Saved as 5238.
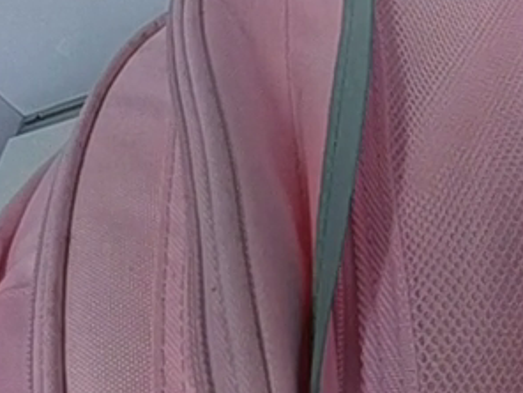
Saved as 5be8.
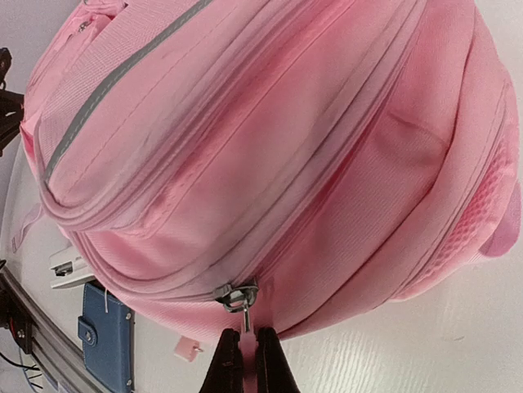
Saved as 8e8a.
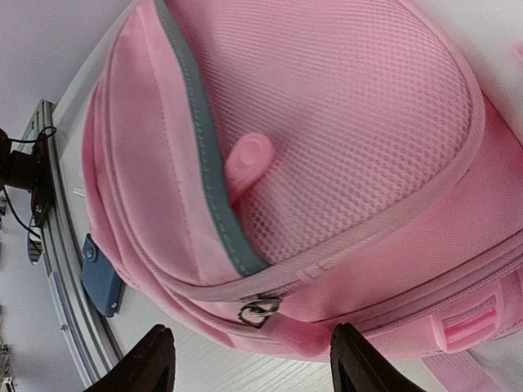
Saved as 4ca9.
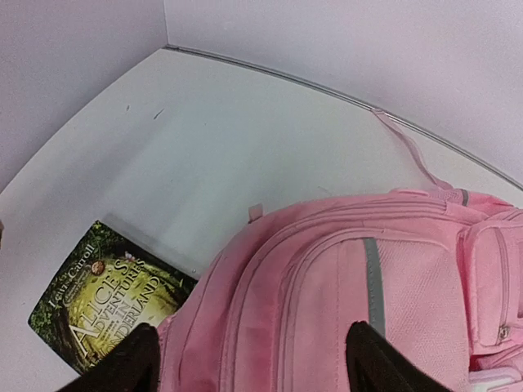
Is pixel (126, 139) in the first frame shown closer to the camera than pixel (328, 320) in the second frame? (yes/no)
No
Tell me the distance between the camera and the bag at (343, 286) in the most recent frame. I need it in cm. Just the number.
17.3
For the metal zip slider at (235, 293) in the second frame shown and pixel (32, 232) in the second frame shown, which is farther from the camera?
pixel (32, 232) in the second frame shown
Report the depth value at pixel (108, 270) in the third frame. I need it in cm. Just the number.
25.4
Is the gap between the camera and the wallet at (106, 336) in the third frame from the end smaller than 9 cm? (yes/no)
No
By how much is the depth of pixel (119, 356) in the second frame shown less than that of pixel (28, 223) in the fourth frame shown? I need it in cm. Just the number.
7.8
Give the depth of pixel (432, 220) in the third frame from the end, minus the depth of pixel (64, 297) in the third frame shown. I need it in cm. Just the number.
-20.0
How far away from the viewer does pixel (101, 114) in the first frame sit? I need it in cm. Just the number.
15.1
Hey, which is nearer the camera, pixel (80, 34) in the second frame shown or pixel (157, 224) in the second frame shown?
pixel (157, 224) in the second frame shown
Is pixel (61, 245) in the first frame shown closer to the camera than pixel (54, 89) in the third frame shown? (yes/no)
Yes
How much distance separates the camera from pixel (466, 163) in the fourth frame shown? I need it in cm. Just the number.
40.3
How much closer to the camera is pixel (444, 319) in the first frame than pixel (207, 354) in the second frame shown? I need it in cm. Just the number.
5.2
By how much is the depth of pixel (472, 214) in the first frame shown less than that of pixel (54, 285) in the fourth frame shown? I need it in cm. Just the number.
8.6
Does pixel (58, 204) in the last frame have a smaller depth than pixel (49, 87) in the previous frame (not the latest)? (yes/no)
Yes
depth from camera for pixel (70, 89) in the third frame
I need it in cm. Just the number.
46.0
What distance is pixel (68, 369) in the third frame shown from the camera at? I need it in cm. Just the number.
28.8
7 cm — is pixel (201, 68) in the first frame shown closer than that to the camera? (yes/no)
No
